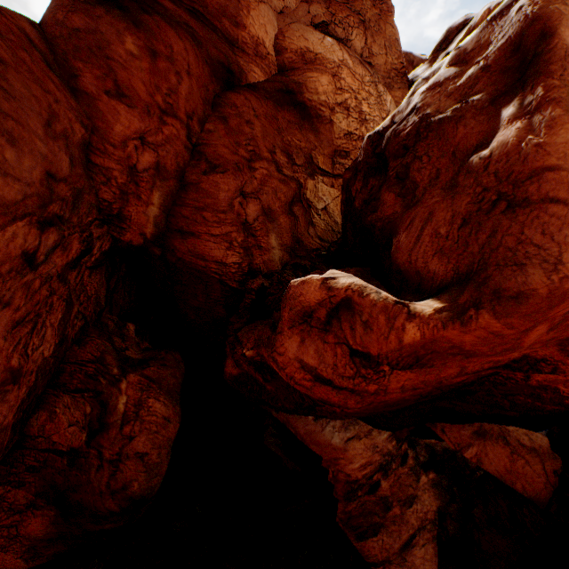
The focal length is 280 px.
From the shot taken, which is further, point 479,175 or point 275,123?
point 275,123

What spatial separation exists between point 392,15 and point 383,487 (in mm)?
30653

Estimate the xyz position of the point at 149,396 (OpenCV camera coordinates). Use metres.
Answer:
(-5.78, 4.79, 12.22)

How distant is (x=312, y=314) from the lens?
650 cm

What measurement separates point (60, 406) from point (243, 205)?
35.8 feet

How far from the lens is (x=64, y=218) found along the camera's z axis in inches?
399

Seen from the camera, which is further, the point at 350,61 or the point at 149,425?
the point at 350,61

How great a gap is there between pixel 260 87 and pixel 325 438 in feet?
52.9

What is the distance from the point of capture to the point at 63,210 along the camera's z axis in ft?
32.9

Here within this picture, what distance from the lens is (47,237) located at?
31.1 ft

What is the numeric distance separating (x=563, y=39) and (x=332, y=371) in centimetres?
755

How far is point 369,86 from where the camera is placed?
15.9m

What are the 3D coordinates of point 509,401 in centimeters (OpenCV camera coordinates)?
(639, 332, 807)

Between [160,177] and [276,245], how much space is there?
20.2ft

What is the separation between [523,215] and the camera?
14.8 ft

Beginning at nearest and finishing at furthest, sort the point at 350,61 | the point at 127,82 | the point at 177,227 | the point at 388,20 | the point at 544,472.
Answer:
the point at 544,472, the point at 127,82, the point at 177,227, the point at 350,61, the point at 388,20

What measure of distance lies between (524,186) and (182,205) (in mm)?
12838

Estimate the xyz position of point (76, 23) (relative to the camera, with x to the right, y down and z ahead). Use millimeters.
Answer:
(-8055, -10082, 10992)

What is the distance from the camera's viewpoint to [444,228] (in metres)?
5.61

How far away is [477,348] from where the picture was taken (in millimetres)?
5227

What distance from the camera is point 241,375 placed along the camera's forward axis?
10.5 meters

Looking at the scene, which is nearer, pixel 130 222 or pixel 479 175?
pixel 479 175

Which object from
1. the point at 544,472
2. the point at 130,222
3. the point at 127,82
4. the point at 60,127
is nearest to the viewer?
the point at 544,472
